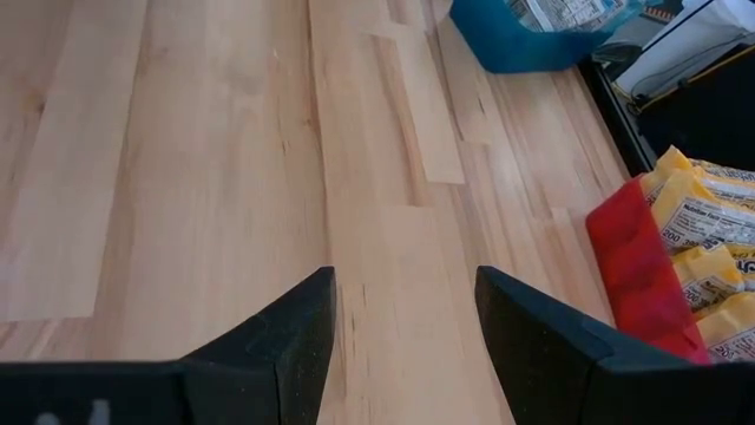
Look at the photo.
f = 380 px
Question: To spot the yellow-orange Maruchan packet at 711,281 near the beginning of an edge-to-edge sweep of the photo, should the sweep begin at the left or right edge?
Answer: right

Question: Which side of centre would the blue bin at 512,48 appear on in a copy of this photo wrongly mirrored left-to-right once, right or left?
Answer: left

